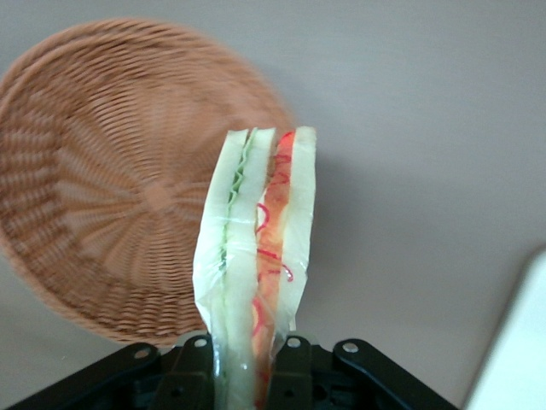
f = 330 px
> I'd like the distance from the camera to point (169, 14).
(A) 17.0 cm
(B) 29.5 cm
(B)
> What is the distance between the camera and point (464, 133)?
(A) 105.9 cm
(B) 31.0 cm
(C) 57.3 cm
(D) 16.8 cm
(B)
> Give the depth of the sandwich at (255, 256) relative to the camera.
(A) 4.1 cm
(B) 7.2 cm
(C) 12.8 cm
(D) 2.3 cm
(C)
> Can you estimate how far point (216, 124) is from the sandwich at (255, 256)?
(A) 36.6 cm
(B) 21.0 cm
(B)
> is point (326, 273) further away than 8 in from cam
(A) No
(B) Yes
(B)
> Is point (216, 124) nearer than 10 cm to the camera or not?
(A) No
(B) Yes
(A)
